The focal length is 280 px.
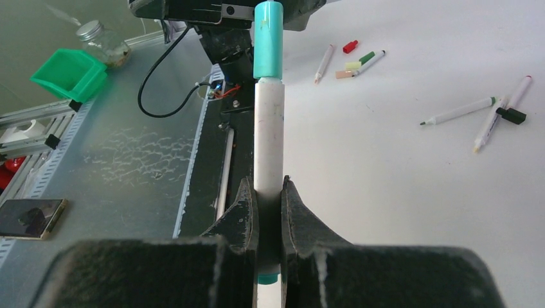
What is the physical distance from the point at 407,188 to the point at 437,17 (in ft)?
1.318

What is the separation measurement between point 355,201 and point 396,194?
0.054 m

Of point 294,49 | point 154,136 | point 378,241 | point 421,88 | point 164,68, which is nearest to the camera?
point 378,241

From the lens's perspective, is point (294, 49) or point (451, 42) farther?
point (294, 49)

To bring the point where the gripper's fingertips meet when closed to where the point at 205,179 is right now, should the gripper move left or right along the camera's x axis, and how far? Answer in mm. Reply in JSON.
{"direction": "left", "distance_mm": 114}

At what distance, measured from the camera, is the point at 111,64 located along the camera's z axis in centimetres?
77.5

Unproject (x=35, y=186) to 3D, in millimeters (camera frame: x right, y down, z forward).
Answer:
(-505, 68, 579)

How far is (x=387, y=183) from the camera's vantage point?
38.3 cm

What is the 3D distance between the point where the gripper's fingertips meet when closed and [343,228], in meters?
0.248

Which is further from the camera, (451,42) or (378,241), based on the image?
(451,42)

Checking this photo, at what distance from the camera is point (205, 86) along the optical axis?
2.036 ft

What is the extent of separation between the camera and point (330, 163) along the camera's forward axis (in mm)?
427

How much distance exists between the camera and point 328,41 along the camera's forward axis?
0.604m

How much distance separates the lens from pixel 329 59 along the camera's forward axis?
566 mm

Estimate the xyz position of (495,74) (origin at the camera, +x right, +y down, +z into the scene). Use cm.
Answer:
(35.4, -12.9, 44.0)

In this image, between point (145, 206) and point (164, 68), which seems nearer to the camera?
point (145, 206)

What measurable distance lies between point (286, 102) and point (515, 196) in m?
0.364

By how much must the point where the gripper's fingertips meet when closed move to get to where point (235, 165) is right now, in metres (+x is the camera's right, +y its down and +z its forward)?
(-0.065, 0.003, 0.323)

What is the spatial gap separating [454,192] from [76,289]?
41.2 centimetres

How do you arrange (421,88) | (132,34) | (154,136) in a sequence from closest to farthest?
(421,88) < (154,136) < (132,34)

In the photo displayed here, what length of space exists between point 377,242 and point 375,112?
21.8 centimetres

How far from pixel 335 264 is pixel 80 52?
0.908 m

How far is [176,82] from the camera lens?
66.2cm

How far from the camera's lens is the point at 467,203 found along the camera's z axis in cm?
34.1

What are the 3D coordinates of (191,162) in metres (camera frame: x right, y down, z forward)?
(-0.151, 0.014, 0.500)

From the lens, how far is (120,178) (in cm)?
52.4

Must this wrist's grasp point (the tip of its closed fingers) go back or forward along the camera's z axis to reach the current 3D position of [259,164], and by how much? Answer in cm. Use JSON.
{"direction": "back", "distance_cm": 3.2}
